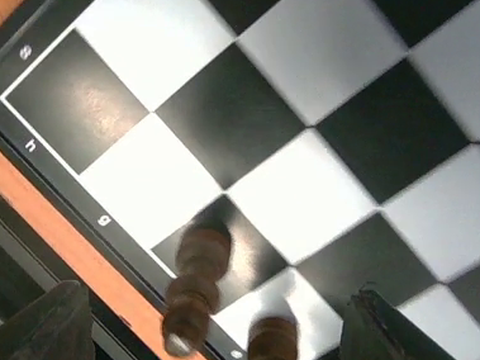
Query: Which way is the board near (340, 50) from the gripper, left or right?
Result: right
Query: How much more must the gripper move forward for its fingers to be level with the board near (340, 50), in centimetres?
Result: 5.7 cm
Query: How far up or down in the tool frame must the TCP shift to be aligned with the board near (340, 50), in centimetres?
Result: up 3.6 cm
